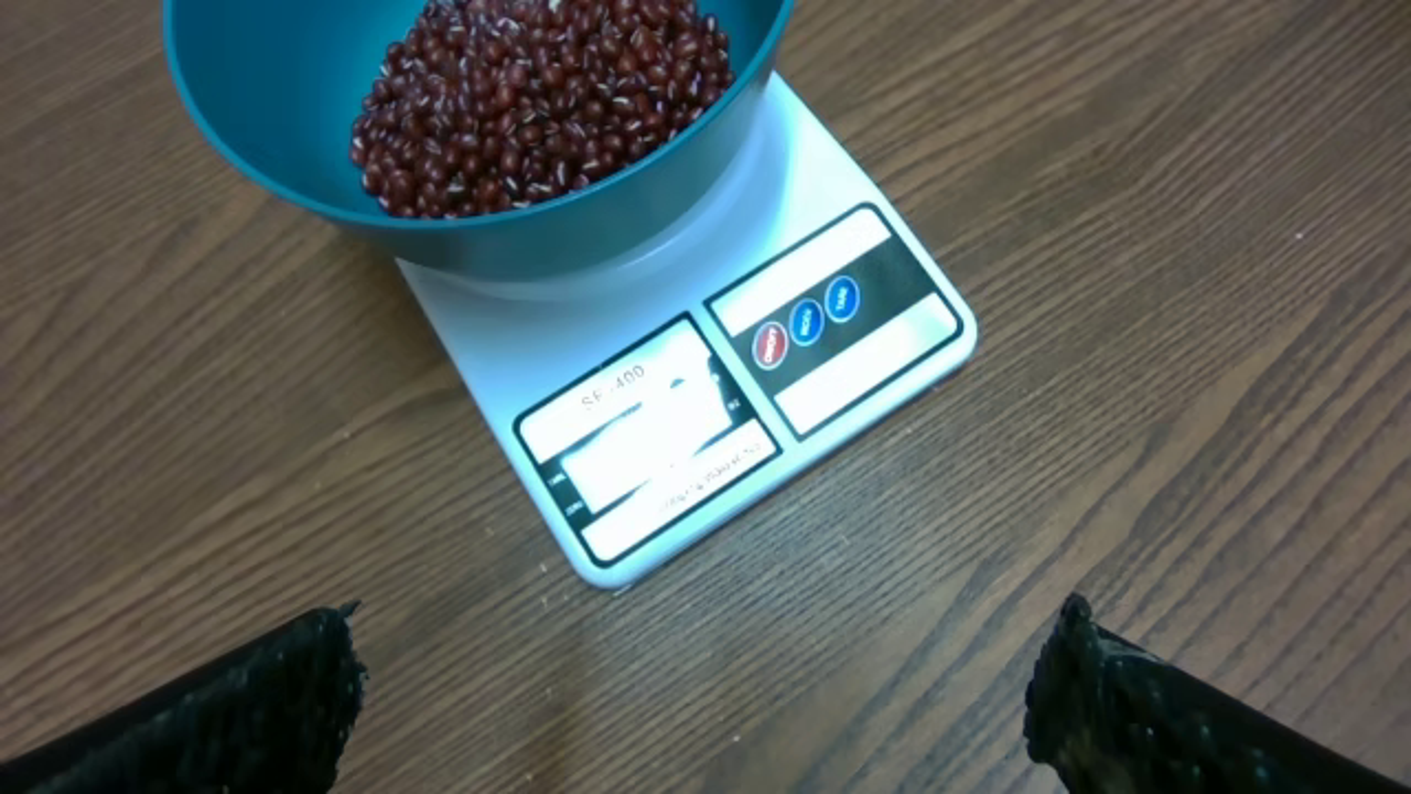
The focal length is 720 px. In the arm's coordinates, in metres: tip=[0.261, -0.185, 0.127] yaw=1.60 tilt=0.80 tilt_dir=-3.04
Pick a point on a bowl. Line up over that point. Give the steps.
Bowl: at (272, 58)
Spot straight below the gripper: (735, 655)
Gap right in the image ~ -0.135 m
Gap up in the image ~ 0.165 m
Image right, in the arm's axes = (cos(yaw), sin(yaw)) = (cos(1.60), sin(1.60)) = (-0.029, 1.000)
Image up, in the arm's axes = (-sin(yaw), cos(yaw)) = (-1.000, -0.029)
Move = gap right * image right + gap up * image up = -0.135 * (-0.029, 1.000) + 0.165 * (-1.000, -0.029) = (-0.161, -0.140) m
Target = tip + move = (0.261, -0.185) + (-0.161, -0.140) = (0.100, -0.325) m
Distance to move = sqrt((-0.161)**2 + (-0.140)**2) = 0.213 m
Lined up already (within 0.02 m)? 0.213 >= 0.02, so no
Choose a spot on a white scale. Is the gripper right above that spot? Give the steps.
White scale: at (677, 371)
Spot straight below the gripper: (735, 655)
Gap right in the image ~ -0.018 m
Gap up in the image ~ 0.086 m
Image right, in the arm's axes = (cos(yaw), sin(yaw)) = (cos(1.60), sin(1.60)) = (-0.029, 1.000)
Image up, in the arm's axes = (-sin(yaw), cos(yaw)) = (-1.000, -0.029)
Move = gap right * image right + gap up * image up = -0.018 * (-0.029, 1.000) + 0.086 * (-1.000, -0.029) = (-0.085, -0.020) m
Target = tip + move = (0.261, -0.185) + (-0.085, -0.020) = (0.176, -0.205) m
Distance to move = sqrt((-0.085)**2 + (-0.020)**2) = 0.087 m
Lined up (within 0.02 m)? 0.087 >= 0.02, so no
